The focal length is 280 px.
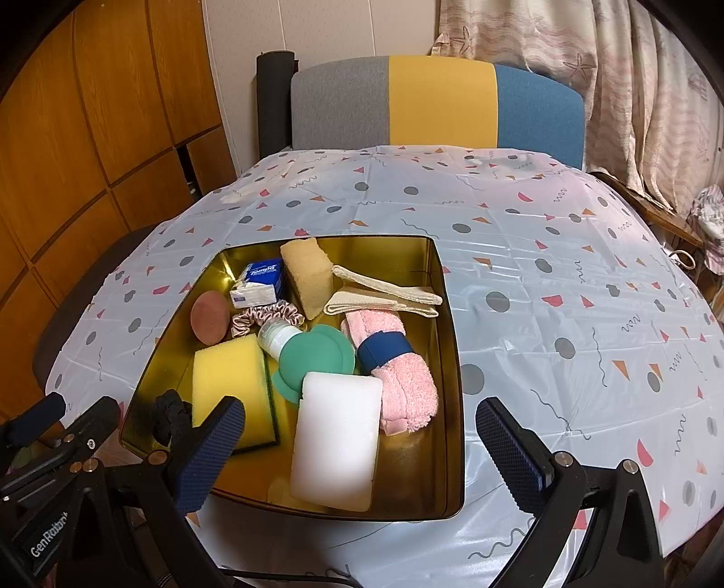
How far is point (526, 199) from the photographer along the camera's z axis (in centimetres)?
49.8

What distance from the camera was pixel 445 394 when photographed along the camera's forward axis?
21.6 centimetres

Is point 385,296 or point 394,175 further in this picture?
point 394,175

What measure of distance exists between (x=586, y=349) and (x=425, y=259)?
0.760 ft

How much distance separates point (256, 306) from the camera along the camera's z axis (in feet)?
0.935

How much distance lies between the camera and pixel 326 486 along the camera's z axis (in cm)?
16.3

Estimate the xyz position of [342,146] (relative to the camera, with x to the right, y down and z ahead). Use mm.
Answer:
(-63, -628, 891)

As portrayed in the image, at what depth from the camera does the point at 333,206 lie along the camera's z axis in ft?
1.607

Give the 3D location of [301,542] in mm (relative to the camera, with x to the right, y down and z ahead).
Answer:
(-44, 169, 154)

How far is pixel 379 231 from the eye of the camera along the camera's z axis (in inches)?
16.10

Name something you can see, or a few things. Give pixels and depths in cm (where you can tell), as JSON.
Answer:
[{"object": "patterned tablecloth", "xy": [566, 272], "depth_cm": 33.9}, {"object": "gold tin", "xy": [448, 362]}, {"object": "green silicone bottle", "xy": [312, 357], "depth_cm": 22.3}, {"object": "white foam block", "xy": [337, 443], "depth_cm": 17.4}]

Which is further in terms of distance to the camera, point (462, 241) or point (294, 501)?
point (462, 241)

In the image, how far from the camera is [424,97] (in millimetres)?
715

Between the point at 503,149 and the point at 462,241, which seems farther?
the point at 503,149

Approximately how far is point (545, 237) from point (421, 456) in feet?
1.417

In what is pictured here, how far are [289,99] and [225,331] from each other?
1.086 metres

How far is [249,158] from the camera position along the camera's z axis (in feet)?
4.141

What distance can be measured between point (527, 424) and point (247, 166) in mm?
1638
